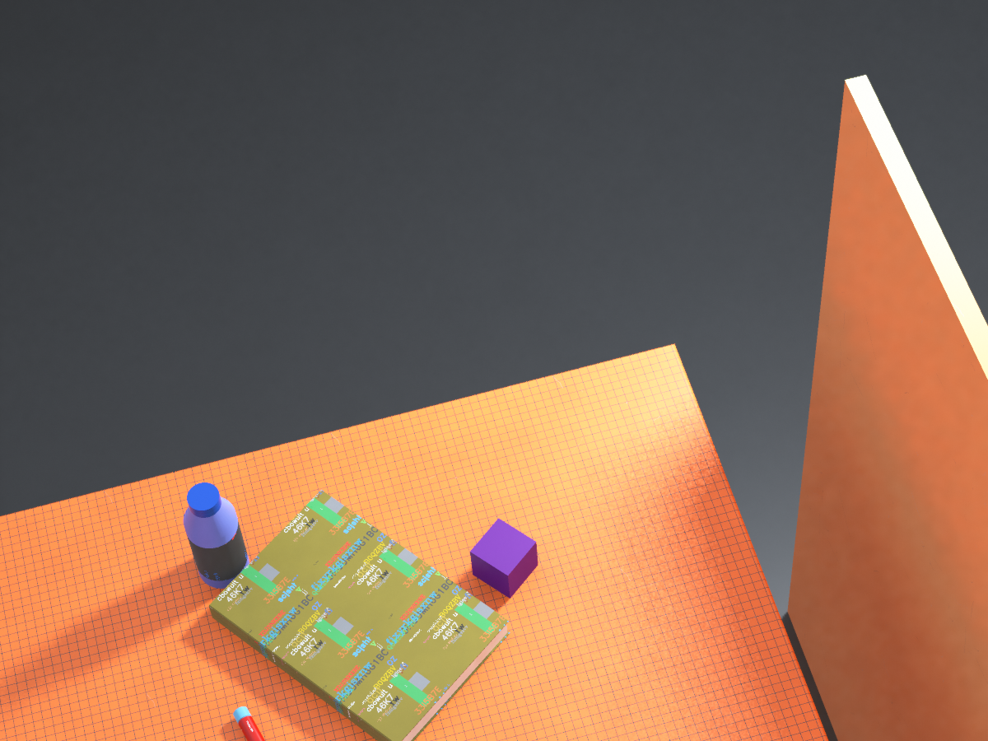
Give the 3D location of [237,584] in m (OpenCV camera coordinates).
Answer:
(-0.242, 0.202, 2.210)

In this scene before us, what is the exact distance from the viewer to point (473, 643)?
2.163 m

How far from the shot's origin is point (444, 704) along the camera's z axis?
7.071ft

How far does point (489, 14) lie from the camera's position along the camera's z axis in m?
3.542

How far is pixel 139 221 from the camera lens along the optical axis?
11.001 feet

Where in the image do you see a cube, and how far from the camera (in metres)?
(504, 558), 2.188 metres

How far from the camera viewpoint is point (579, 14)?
139.06 inches

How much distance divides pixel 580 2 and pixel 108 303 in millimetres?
858

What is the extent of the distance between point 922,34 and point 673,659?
5.188ft

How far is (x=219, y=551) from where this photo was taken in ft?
7.151

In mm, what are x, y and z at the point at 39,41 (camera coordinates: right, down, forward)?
(-690, -499, 3558)

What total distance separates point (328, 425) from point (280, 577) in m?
0.938

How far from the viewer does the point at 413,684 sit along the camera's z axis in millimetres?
2142

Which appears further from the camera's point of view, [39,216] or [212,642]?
[39,216]

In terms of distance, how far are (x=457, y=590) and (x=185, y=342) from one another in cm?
113.4

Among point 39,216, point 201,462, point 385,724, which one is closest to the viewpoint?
point 385,724

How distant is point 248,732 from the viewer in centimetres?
213.6

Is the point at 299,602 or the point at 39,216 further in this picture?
the point at 39,216
